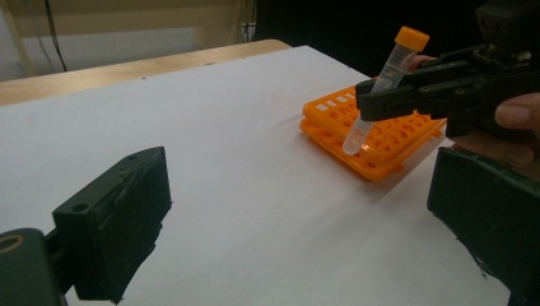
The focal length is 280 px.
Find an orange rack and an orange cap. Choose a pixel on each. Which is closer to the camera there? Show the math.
Orange rack: pixel (397, 135), depth ≈ 32.7 cm
Orange cap: pixel (412, 38), depth ≈ 19.8 cm
Comparison: 19.8 < 32.7
Closer to the camera: orange cap
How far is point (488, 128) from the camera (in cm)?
22.5
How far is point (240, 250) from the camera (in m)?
0.236
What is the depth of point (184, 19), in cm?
163.2
